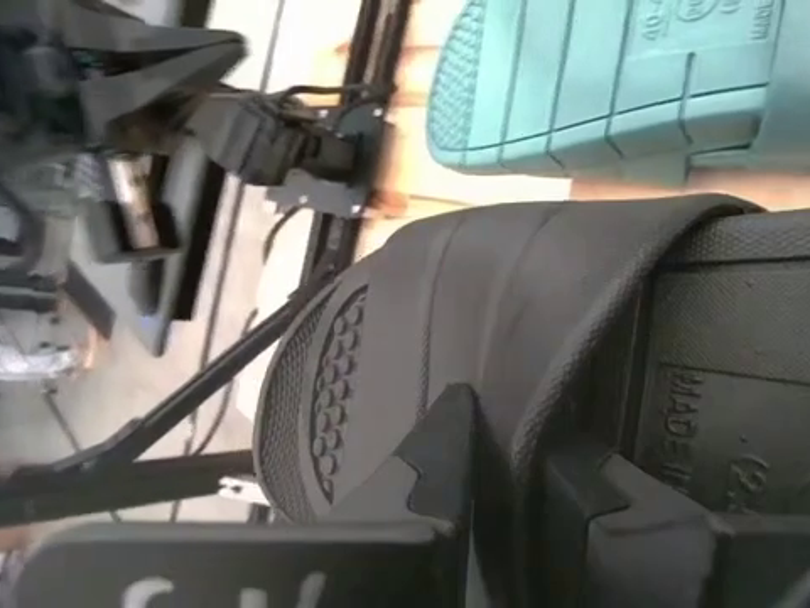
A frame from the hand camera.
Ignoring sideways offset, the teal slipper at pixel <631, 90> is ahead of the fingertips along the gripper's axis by 12.0 centimetres.
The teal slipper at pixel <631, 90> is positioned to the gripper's right.
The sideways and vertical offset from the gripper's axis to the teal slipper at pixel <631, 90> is 6.0 centimetres to the right and 6.0 centimetres up.
